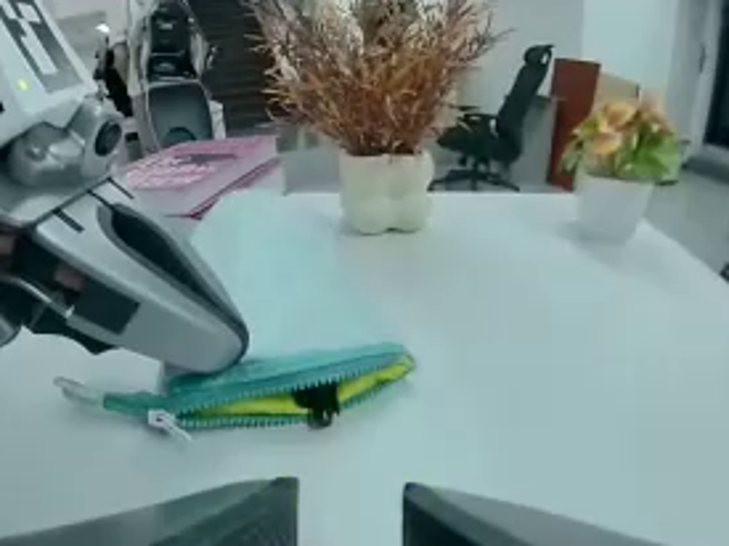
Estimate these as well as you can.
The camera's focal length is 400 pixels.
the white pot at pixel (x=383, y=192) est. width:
87 millimeters
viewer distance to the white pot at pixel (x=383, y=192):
381 millimeters
